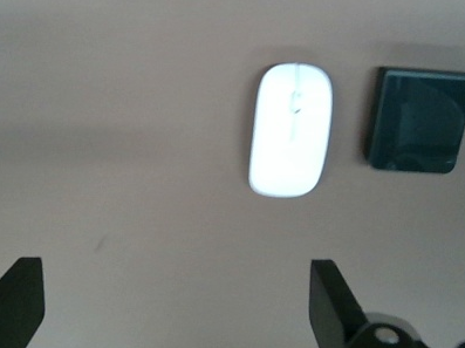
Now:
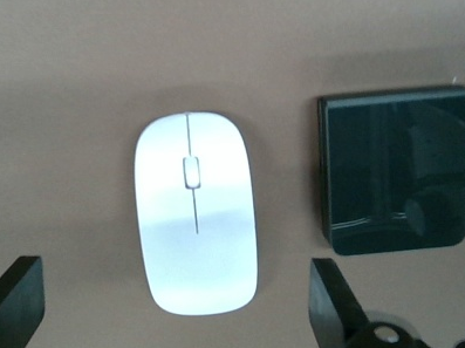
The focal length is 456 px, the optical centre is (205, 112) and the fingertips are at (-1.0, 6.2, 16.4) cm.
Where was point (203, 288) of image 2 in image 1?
[284, 176]
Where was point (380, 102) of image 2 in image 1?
[420, 76]
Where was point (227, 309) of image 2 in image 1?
[293, 195]
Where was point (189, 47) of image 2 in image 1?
[306, 21]
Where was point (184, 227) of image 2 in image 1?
[283, 135]
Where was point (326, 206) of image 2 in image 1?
[371, 138]
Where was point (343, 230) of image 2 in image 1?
[379, 154]
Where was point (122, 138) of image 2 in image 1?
[249, 74]
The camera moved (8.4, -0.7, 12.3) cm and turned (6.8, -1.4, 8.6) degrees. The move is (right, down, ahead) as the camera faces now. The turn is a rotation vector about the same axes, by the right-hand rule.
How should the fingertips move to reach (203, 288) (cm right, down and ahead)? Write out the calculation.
Same point in image 1: (284, 176)
Lens distortion: small
With the camera's turn undone = (284, 176) rotated by (-6.8, 1.4, -8.6) degrees = (310, 219)
Parallax in x = 310 - 203 = 107 px
Pixels from centre = 310 - 205 = 105 px
Depth = (focal length * move right - pixels from centre * move ahead) / parallax = (456 * 8.4 - 105 * 12.3) / 107 = (3830.4 - 1291.5) / 107 = 2538.9 / 107 = 23.7 cm
Right of the camera = (x - centre x) * depth / focal length = (203 - 205) * 23.7 / 456 = -0.1 cm
Down from the camera = (y - centre y) * depth / focal length = (288 - 112) * 23.7 / 456 = 9.1 cm
From the fingertips = (right, down, depth) - fingertips = (-0.1, 9.1, 23.7) - (-1.0, 6.2, 16.4) = (0.9, 2.9, 7.3) cm
Would closing now pinch that exact spot? no
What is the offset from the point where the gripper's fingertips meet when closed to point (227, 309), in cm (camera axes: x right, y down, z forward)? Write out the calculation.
Same point in image 1: (293, 195)
Lens distortion: small
With the camera's turn undone = (293, 195) rotated by (-6.8, 1.4, -8.6) degrees = (323, 237)
Parallax in x = 323 - 227 = 96 px
Pixels from centre = 323 - 205 = 118 px
Depth = (focal length * move right - pixels from centre * move ahead) / parallax = (456 * 8.4 - 118 * 12.3) / 96 = (3830.4 - 1451.4) / 96 = 2379 / 96 = 24.8 cm
Right of the camera = (x - centre x) * depth / focal length = (227 - 205) * 24.8 / 456 = 1.2 cm
Down from the camera = (y - centre y) * depth / focal length = (309 - 112) * 24.8 / 456 = 10.7 cm
From the fingertips = (right, down, depth) - fingertips = (1.2, 10.7, 24.8) - (-1.0, 6.2, 16.4) = (2.2, 4.5, 8.4) cm
Would closing now pinch that exact spot? no
